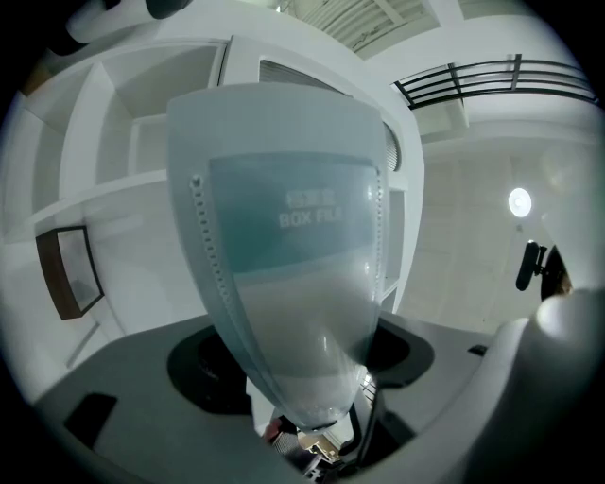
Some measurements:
Pick the nearer of the surface at <392, 158> and the surface at <399, 197>.
Answer:
surface at <392, 158>
Please compare the surface at <369, 337> and the surface at <392, 165> and say which is nearer to the camera.
Answer:
surface at <369, 337>
Distance of the surface at <388, 118> from the lens? [cm] Just the number.
Answer:
37.5
If I'm looking through this camera, how far away is the surface at <388, 264>? [cm] Just the number.
Answer:
59.9
depth from camera for the surface at <390, 242>
[cm] Just the number.
Answer:
57.7
How long would a straight line from the surface at <399, 197> to the surface at <392, 158> be? [cm] Just the number.
Answer:
17.5
